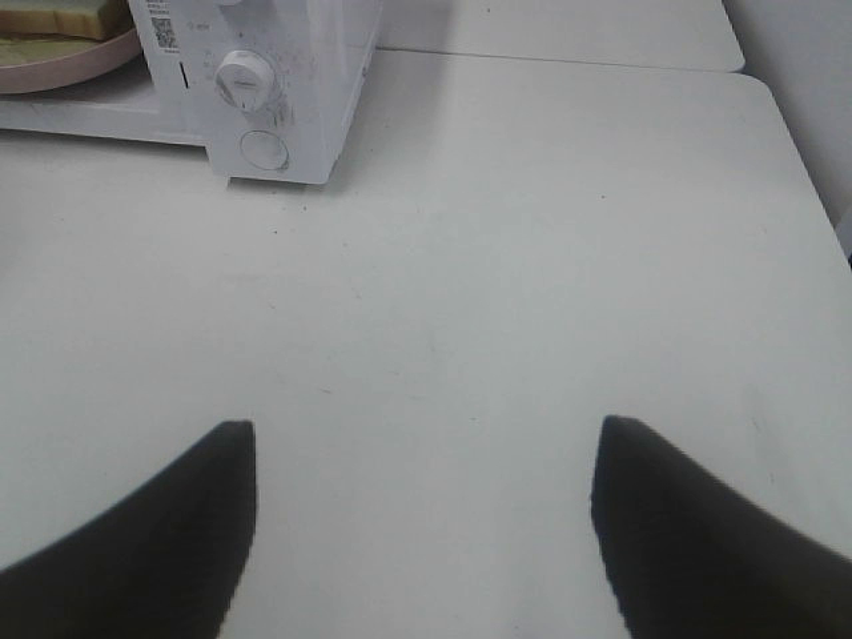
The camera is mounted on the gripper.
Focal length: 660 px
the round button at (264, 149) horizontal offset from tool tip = 11.4 cm to the left
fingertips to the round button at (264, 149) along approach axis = 41.4 cm
